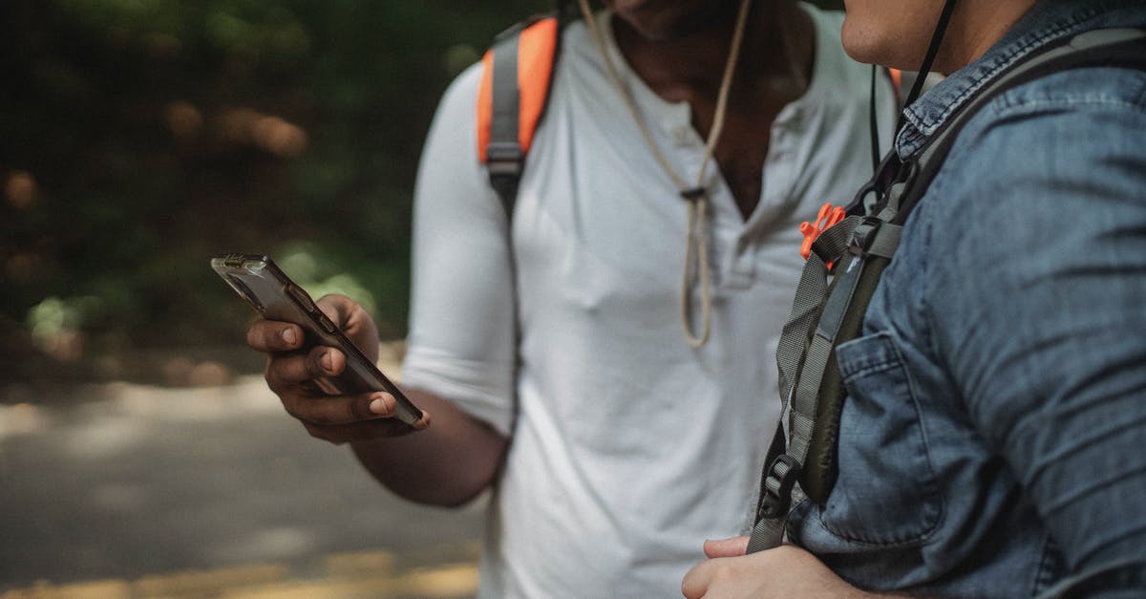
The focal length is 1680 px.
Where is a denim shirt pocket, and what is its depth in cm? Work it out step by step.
Location: (881, 451)
Opposite edges: (875, 334), (888, 543)
Span in pixels = sqrt((888 - 875)**2 + (543 - 334)**2) = 209 px
Real span ~ 12.4 cm
Depth = focal length * real span / span in pixels = 1680 * 12.4 / 209 = 99.7 cm
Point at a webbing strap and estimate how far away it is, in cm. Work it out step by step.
Location: (813, 358)
Opposite edges: (755, 551), (854, 216)
Span in pixels = sqrt((854 - 755)**2 + (551 - 216)**2) = 349 px
Real span ~ 22.0 cm
Depth = focal length * real span / span in pixels = 1680 * 22.0 / 349 = 105.9 cm
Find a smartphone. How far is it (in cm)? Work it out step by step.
Location: (311, 323)
Opposite edges: (227, 254), (414, 421)
Span in pixels = sqrt((414 - 227)**2 + (421 - 254)**2) = 251 px
Real span ~ 17.4 cm
Depth = focal length * real span / span in pixels = 1680 * 17.4 / 251 = 116.5 cm
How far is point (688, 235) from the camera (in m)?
1.405
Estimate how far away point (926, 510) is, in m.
0.994
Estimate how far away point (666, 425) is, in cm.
142.9
